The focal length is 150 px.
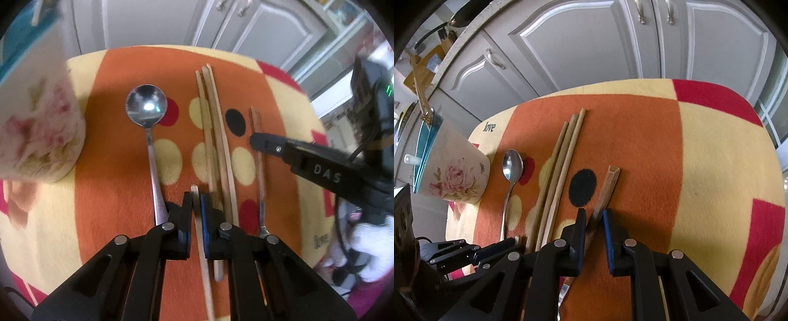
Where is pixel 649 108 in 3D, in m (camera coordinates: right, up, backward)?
(0.062, 0.073, -0.147)

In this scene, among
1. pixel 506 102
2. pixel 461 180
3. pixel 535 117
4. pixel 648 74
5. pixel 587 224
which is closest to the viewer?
pixel 587 224

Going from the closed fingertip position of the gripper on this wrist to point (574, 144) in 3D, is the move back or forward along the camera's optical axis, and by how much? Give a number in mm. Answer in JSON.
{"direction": "forward", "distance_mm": 29}

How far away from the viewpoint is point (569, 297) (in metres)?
0.11

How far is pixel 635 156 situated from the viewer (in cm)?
13.5

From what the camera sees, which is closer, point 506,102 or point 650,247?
point 650,247

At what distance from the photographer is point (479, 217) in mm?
183

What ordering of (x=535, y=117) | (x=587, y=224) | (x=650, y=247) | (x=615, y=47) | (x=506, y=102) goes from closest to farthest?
1. (x=650, y=247)
2. (x=587, y=224)
3. (x=535, y=117)
4. (x=615, y=47)
5. (x=506, y=102)

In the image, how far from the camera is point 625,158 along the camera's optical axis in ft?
0.45

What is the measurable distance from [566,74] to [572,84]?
0.162 feet

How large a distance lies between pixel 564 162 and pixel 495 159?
5.46 inches

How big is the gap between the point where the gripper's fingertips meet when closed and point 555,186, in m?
0.05

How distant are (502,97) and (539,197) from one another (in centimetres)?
59.3

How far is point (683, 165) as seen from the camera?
4.62 inches

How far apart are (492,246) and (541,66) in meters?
0.49

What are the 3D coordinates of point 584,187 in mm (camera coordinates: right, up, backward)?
(-7, -12, -142)

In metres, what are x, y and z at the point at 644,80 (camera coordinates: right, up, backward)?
(0.068, 0.122, -0.163)

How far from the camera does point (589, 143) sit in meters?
0.16

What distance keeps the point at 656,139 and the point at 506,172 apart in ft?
0.56

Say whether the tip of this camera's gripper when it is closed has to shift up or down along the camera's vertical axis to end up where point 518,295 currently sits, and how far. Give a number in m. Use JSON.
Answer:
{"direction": "down", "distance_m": 0.017}

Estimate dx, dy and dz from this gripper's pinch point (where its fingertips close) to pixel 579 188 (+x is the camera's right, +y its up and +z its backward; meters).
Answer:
(-0.013, 0.024, -0.013)

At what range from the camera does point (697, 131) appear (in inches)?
4.76

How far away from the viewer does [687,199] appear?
10.8 centimetres

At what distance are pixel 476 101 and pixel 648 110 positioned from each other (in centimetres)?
75.7

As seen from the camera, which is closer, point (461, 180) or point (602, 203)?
point (602, 203)

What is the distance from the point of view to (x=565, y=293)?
0.357 ft

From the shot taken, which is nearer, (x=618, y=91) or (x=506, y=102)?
(x=618, y=91)
